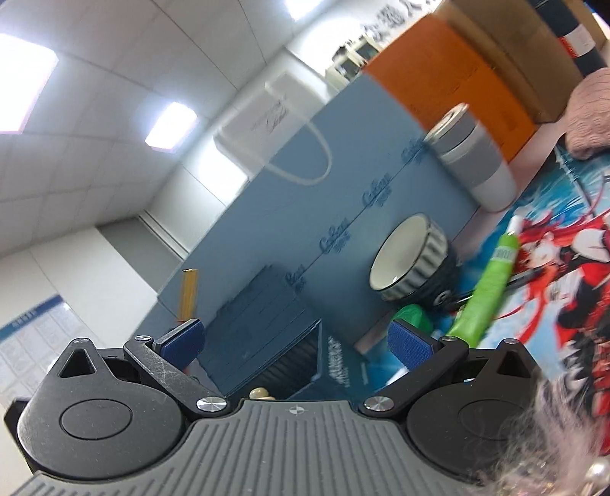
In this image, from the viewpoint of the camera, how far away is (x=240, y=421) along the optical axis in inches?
2.05

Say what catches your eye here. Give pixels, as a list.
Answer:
- blurred orange stick (189, 293)

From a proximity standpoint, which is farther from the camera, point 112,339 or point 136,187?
point 136,187

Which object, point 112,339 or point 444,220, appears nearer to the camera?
point 444,220

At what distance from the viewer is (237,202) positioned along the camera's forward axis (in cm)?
38.9

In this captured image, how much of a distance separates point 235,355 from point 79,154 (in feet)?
8.506

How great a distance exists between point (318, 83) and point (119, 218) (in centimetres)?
341.8

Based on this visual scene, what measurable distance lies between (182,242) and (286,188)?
4.259 meters

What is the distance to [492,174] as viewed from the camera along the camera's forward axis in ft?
0.999

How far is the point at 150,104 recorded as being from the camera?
2285 millimetres

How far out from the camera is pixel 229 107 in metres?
3.693

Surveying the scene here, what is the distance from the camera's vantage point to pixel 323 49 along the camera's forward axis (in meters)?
3.291

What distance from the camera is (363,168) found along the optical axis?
0.377 metres

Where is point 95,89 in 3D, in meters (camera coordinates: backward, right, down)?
(-1.501, -1.510, -1.248)

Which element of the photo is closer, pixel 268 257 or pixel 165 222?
pixel 268 257

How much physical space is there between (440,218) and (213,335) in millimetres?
388

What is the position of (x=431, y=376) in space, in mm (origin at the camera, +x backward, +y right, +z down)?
(-66, 37, 33)

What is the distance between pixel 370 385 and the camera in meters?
0.306
